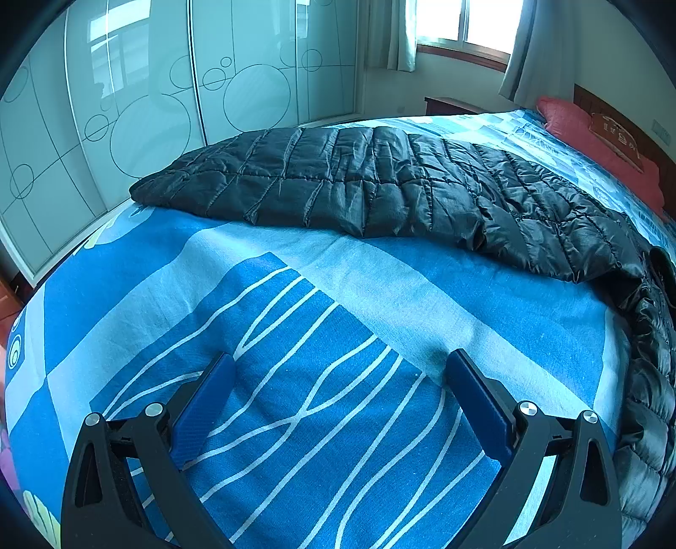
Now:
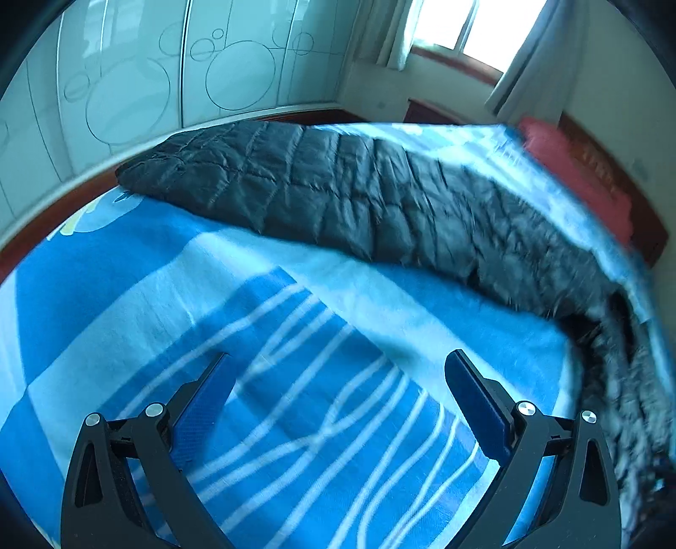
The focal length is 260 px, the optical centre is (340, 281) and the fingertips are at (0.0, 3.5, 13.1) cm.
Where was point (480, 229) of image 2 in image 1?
[489, 194]
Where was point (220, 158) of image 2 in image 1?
[220, 165]
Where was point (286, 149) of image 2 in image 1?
[284, 149]
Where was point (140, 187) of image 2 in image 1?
[150, 199]
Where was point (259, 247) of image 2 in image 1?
[253, 237]
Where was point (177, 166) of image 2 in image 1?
[182, 177]
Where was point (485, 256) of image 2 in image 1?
[493, 219]
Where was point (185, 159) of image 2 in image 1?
[191, 171]
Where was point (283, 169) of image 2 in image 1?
[279, 167]
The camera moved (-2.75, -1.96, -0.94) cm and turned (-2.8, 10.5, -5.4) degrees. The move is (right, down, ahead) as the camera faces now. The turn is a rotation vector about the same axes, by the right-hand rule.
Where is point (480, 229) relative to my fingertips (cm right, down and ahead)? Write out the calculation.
Match in image 1: (489, 194)
Lens distortion: too large to triangulate
Depth ≈ 18.0 cm
Right of the camera ≈ 11.0 cm
Down from the camera ≈ -4.1 cm
Offset = (right, down, depth) - fingertips = (11.0, -4.1, 18.0) - (0.0, 3.5, 13.1) = (11.0, -7.6, 4.9) cm
Between the fingers? no
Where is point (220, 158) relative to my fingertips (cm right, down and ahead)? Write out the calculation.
Match in image 1: (220, 165)
Lens distortion: noticeable, but triangulation still works here
Without the rotation = (220, 165) rotated by (2.8, -10.5, 5.4) degrees = (166, 121)
Disparity in x = 166 - 220 = -54 px
Pixels from centre = 166 - 340 = -174 px
Depth = (focal length × move right - pixels from centre × move ahead) / disparity = (260 × (-2.75) - (-174) × (-0.94)) / (-54) = (-715 - 163.56) / (-54) = -878.56 / (-54) = 16.3 cm
Right of the camera ≈ -8.9 cm
Down from the camera ≈ -9.2 cm
Offset = (right, down, depth) - fingertips = (-8.9, -9.2, 16.3) - (0.0, 3.5, 13.1) = (-8.9, -12.7, 3.2) cm
Between the fingers? no
